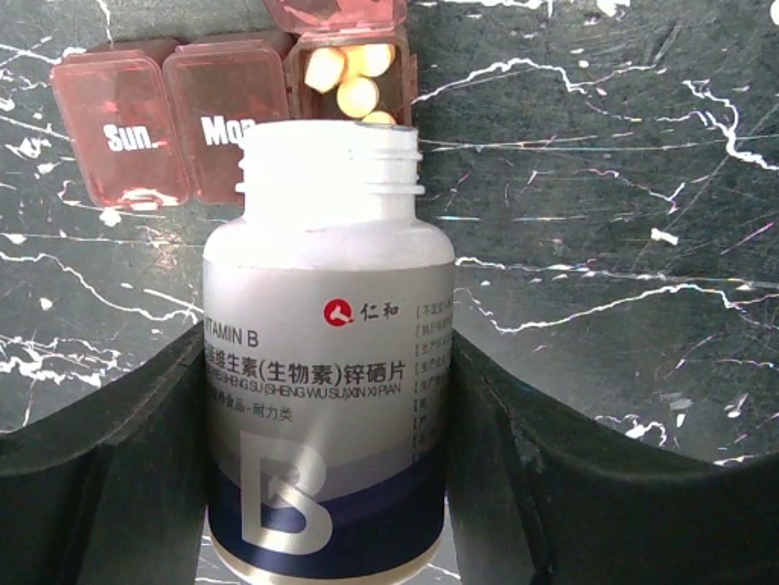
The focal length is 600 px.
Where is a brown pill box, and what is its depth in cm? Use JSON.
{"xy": [236, 84], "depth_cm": 13.7}
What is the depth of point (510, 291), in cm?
18.6
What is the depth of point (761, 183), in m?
0.159
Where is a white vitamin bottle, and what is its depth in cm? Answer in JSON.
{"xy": [327, 282], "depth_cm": 9.9}
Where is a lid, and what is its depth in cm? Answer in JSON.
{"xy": [111, 98], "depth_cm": 14.1}
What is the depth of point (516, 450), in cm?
8.2
